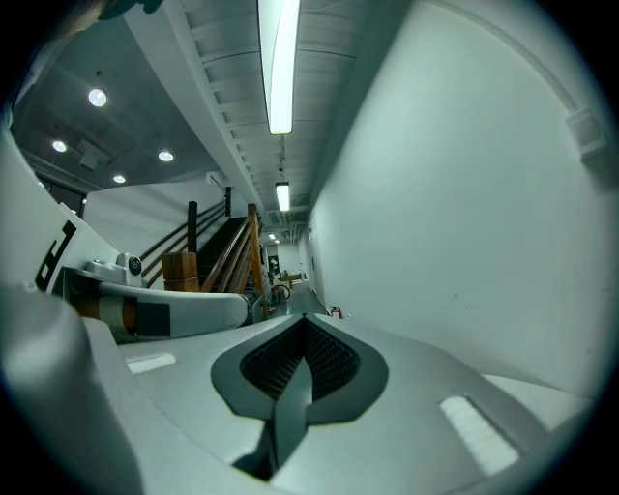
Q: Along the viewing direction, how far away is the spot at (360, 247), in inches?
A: 45.5
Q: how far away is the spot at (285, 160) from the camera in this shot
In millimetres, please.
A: 1897
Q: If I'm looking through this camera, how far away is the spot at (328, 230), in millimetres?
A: 2022
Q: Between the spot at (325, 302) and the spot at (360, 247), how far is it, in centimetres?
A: 185.3
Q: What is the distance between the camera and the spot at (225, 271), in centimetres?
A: 143.0
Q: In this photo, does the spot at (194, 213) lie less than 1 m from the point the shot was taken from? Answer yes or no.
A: no
